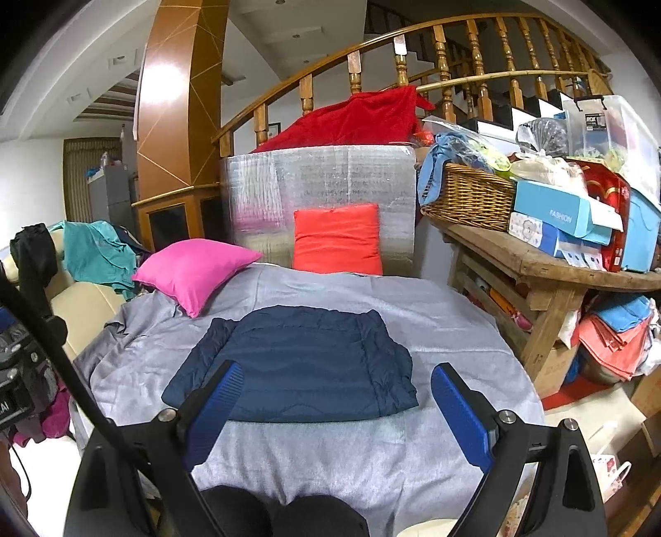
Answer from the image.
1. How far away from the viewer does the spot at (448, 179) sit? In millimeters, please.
750 mm
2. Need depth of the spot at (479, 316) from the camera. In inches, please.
28.1 in
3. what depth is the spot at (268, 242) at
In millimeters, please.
1308 mm
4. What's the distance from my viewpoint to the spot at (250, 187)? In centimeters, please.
117.8 cm
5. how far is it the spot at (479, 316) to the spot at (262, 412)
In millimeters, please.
680 mm
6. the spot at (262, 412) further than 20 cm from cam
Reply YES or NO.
YES
